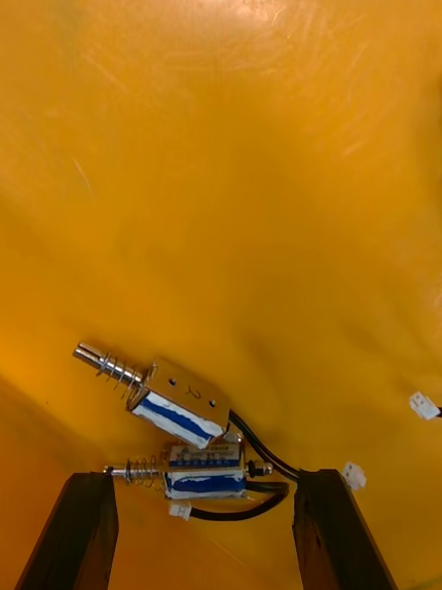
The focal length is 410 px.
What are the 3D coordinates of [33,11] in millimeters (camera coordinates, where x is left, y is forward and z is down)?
(44, 92, -66)

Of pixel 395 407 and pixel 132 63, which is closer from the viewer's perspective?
pixel 132 63

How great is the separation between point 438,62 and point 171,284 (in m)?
0.088

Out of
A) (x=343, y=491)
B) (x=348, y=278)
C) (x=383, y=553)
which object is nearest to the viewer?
(x=343, y=491)

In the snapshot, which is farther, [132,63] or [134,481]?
[134,481]

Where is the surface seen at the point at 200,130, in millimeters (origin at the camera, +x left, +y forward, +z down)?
(5, 103, -42)

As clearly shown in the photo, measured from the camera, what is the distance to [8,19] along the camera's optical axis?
0.303 ft

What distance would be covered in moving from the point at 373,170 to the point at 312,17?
1.52 inches

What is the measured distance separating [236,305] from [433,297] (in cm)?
5.8

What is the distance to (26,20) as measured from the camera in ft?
0.303

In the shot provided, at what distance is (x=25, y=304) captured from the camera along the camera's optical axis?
125mm

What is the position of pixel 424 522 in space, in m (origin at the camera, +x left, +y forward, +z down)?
(-0.082, 0.165, 0.092)

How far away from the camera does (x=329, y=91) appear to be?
3.87 inches

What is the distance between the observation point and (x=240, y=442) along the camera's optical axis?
0.144 m

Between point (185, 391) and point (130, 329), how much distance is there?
0.087ft

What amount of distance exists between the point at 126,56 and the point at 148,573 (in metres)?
0.164

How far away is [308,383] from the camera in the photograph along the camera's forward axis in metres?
0.136

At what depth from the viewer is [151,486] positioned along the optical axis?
0.157 m

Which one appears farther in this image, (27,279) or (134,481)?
(134,481)

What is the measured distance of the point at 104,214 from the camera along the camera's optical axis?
0.112 metres

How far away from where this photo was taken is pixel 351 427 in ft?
0.472

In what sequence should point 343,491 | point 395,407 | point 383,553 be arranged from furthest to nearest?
point 383,553
point 395,407
point 343,491
